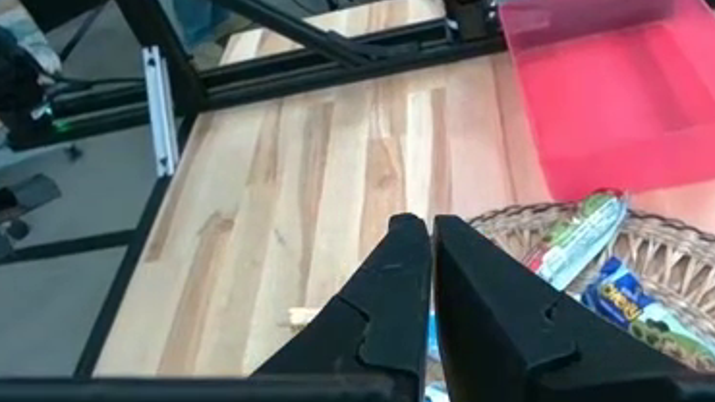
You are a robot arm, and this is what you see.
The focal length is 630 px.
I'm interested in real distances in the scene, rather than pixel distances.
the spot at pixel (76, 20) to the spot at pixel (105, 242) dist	1.95 meters.
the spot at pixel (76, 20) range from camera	3.42 meters.
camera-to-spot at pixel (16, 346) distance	1.80 meters.
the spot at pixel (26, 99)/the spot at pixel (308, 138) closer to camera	The spot at pixel (308, 138).
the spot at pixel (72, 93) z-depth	0.90 meters.
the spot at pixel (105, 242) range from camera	2.02 meters.
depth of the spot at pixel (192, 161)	0.74 meters.
